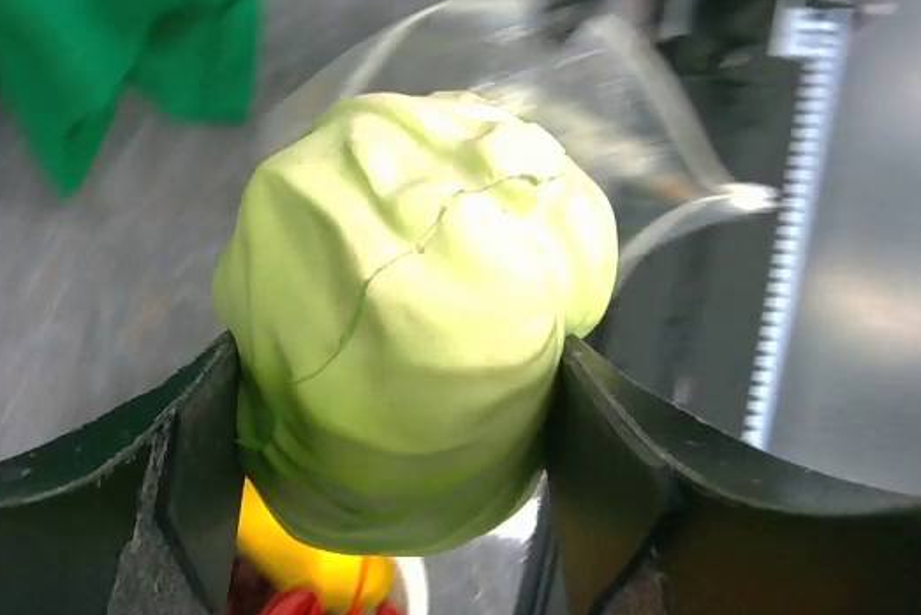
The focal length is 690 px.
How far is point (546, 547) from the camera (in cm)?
48.3
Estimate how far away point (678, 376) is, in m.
0.495
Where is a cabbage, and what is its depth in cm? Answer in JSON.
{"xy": [418, 254], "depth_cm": 11.5}
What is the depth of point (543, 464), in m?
0.139
